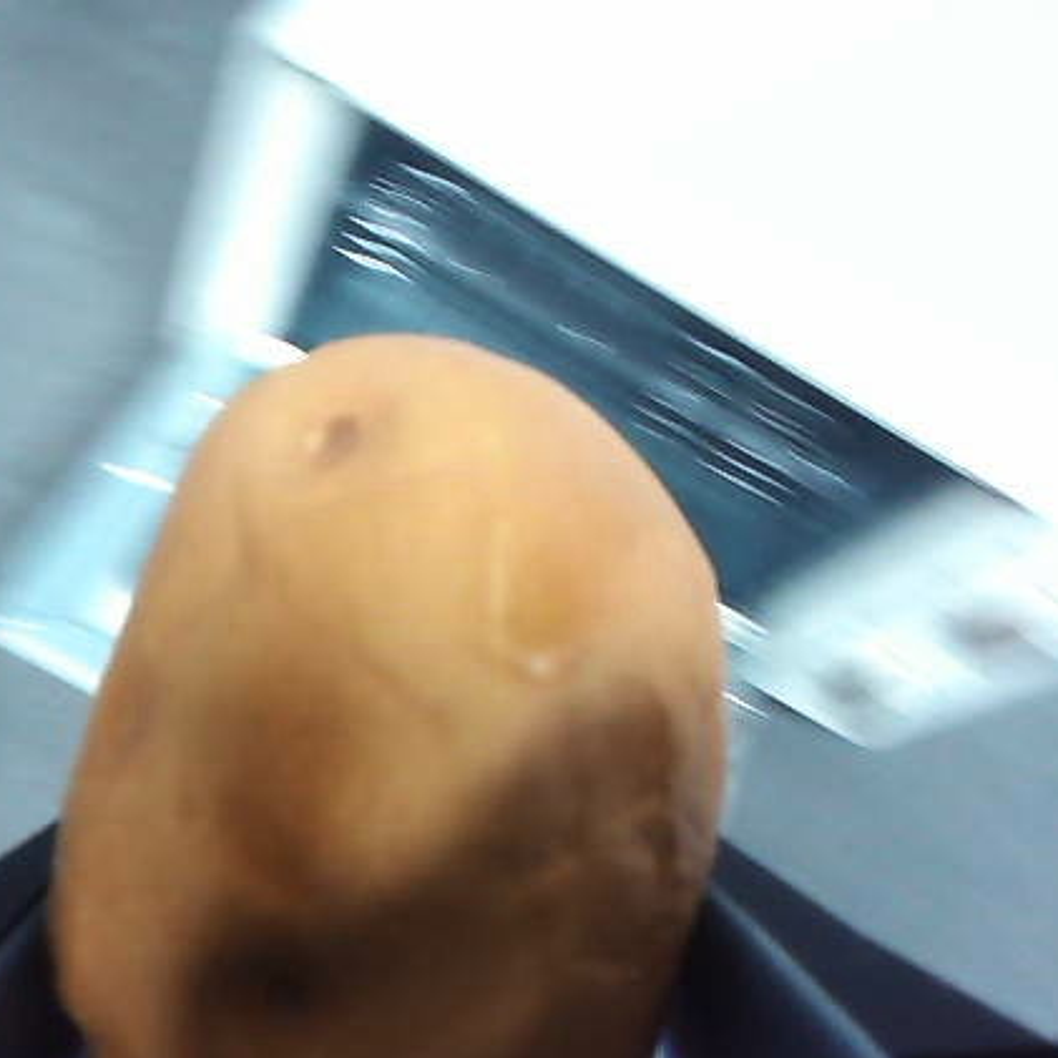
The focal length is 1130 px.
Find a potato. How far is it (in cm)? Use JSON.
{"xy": [393, 780], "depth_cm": 7.8}
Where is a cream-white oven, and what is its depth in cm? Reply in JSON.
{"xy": [823, 227], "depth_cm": 38.9}
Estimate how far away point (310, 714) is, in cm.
8.0
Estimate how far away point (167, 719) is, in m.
0.084
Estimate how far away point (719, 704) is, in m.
0.096
